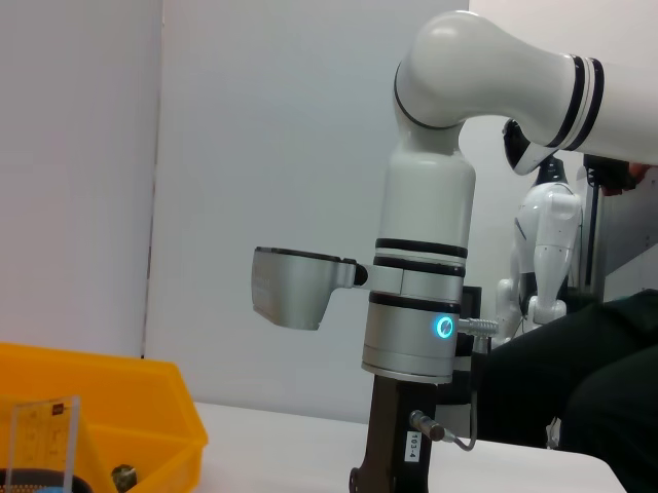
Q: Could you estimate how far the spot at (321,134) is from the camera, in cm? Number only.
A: 81.7
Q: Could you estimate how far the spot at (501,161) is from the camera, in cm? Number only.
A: 272.6
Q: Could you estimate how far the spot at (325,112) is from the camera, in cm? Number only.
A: 81.6
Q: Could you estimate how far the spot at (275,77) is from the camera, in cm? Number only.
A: 82.8
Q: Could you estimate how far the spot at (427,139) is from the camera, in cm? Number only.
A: 45.0
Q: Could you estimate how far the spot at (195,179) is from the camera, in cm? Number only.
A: 85.2
